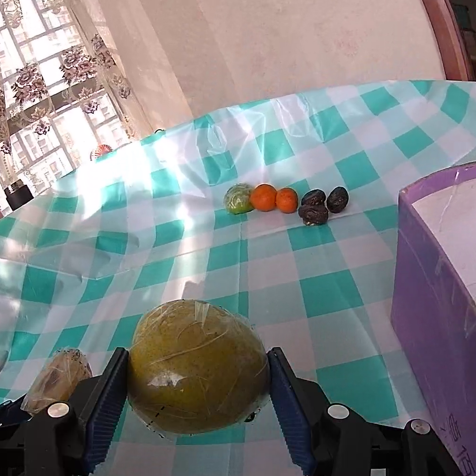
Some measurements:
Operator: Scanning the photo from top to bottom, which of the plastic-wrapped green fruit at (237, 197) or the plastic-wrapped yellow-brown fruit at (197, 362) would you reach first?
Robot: the plastic-wrapped green fruit
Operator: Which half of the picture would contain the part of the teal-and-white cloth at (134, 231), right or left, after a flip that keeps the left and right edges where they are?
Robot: left
